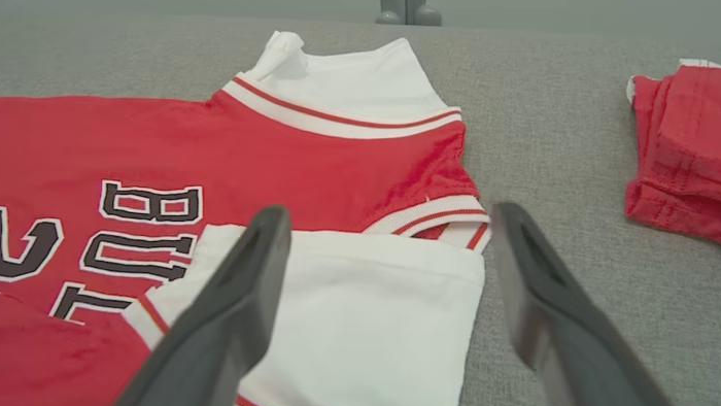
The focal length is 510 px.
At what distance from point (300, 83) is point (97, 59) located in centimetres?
19.9

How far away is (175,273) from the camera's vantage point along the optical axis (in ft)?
0.796

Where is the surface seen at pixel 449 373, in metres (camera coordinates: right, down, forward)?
(0.035, 0.065, 0.199)

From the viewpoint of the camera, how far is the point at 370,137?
29.0 centimetres

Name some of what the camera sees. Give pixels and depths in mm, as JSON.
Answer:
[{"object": "garment", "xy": [21, 139], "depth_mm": 329}]

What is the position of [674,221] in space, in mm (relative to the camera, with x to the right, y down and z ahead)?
(149, 9, 238)

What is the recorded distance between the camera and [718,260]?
0.754 feet

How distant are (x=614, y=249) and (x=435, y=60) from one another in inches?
7.79

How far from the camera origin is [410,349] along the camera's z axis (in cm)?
20.1

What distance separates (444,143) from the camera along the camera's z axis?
278 mm

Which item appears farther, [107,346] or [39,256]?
[39,256]

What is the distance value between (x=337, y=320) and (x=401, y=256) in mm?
40

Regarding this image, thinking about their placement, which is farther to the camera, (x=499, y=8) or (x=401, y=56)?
(x=499, y=8)

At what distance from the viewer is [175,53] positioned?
412 mm

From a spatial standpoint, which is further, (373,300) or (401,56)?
(401,56)

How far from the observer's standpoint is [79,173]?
0.977 feet

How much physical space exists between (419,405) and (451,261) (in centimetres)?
6.5

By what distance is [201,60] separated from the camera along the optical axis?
1.309 ft
